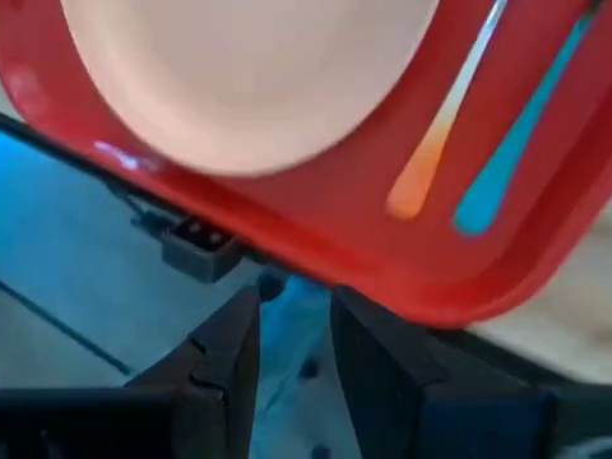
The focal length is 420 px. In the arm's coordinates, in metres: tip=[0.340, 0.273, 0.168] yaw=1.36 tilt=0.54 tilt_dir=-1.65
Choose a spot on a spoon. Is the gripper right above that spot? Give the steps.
Spoon: at (515, 140)
Spot straight below the gripper: (427, 161)
Offset right in the picture ≈ 0.042 m
Offset up in the picture ≈ 0.017 m
Picture right, in the arm's axes = (cos(yaw), sin(yaw)) = (cos(1.36), sin(1.36)) = (0.209, 0.978)
Picture up, in the arm's axes = (-sin(yaw), cos(yaw)) = (-0.978, 0.209)
Move = offset right × picture right + offset up × picture up = 0.042 × (0.209, 0.978) + 0.017 × (-0.978, 0.209) = (-0.008, 0.045) m
New position = tip + move = (0.340, 0.273) + (-0.008, 0.045) = (0.332, 0.318) m
Distance to move = √((-0.008)² + 0.045²) = 0.046 m
Lined up (within 0.02 m)? 0.046 ≥ 0.02, so no
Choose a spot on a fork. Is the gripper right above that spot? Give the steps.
Fork: at (425, 172)
Spot straight below the gripper: (427, 161)
Offset right in the picture ≈ 0.000 m
Offset up in the picture ≈ -0.006 m
Picture right, in the arm's axes = (cos(yaw), sin(yaw)) = (cos(1.36), sin(1.36)) = (0.209, 0.978)
Picture up, in the arm's axes = (-sin(yaw), cos(yaw)) = (-0.978, 0.209)
Move = offset right × picture right + offset up × picture up = 0.000 × (0.209, 0.978) + (-0.006) × (-0.978, 0.209) = (0.006, -0.001) m
New position = tip + move = (0.340, 0.273) + (0.006, -0.001) = (0.346, 0.272) m
Distance to move = √(0.006² + (-0.001)²) = 0.006 m
Lined up (within 0.02 m)? 0.006 < 0.02, so yes
